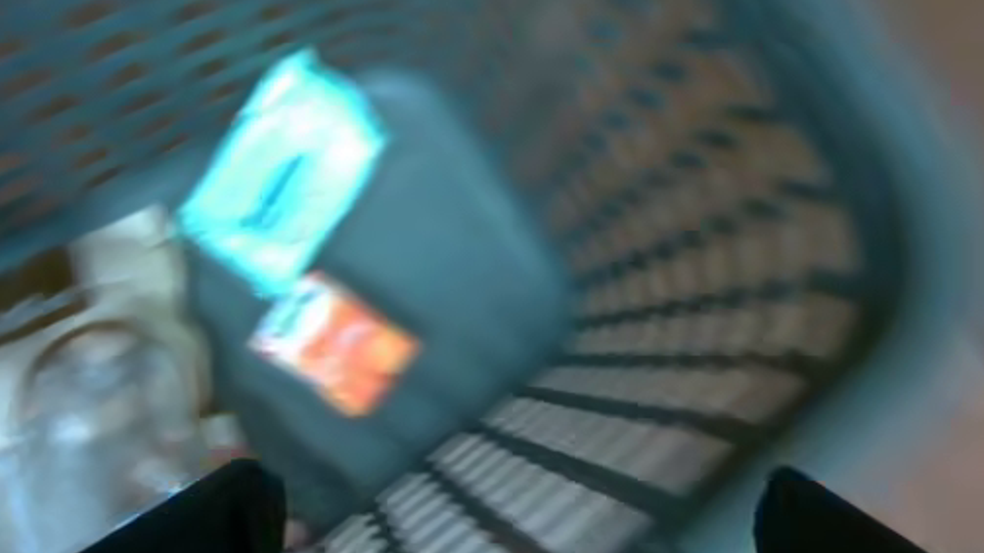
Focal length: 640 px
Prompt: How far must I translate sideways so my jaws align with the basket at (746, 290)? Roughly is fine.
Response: About 4 in to the right, I think.

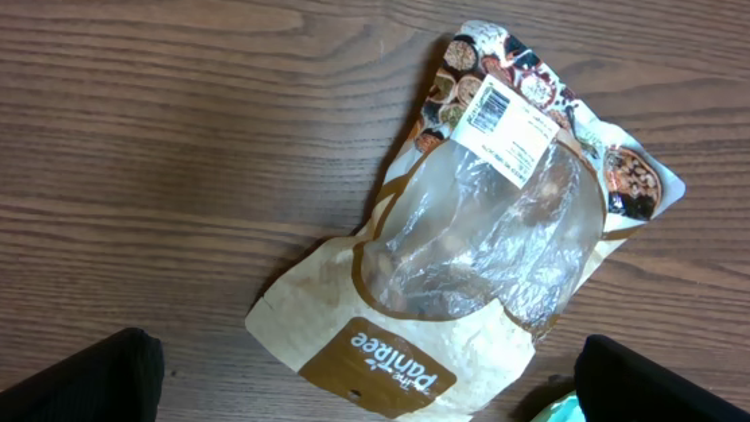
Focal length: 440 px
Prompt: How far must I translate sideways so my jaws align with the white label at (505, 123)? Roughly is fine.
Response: About 3 in to the right, I think.

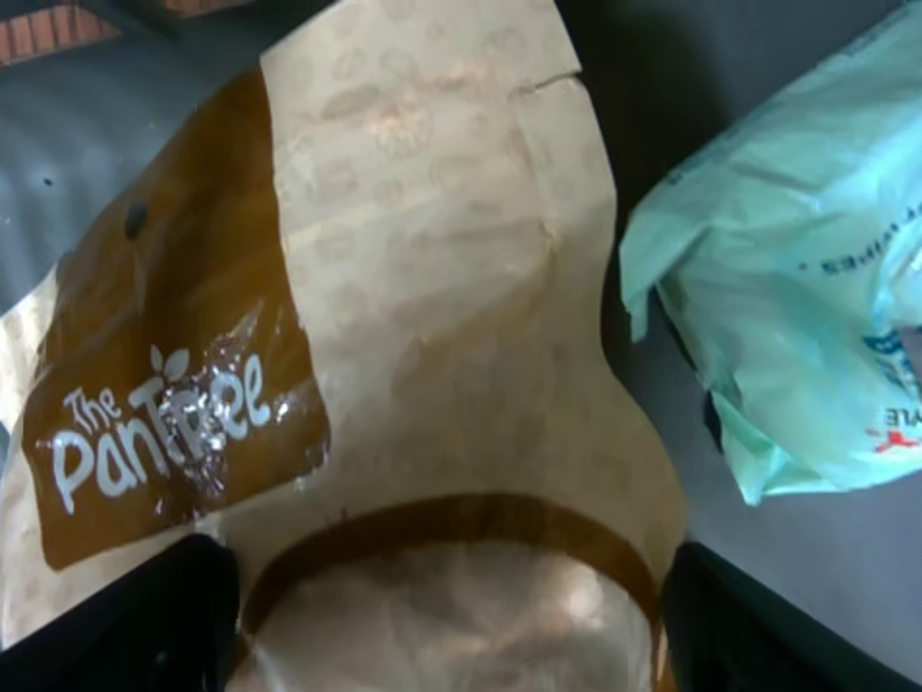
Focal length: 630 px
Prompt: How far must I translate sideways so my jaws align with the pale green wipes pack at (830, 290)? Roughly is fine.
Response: About 2 in to the right, I think.

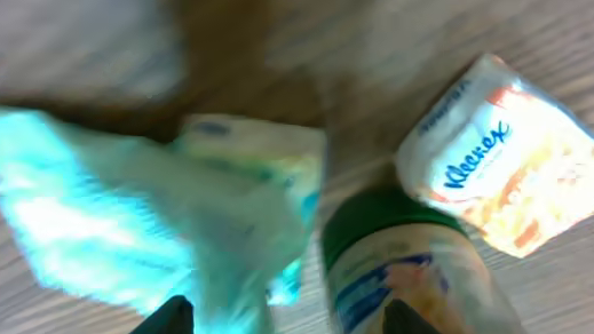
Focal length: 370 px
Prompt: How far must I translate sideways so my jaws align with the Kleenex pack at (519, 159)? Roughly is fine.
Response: About 3 in to the right, I think.

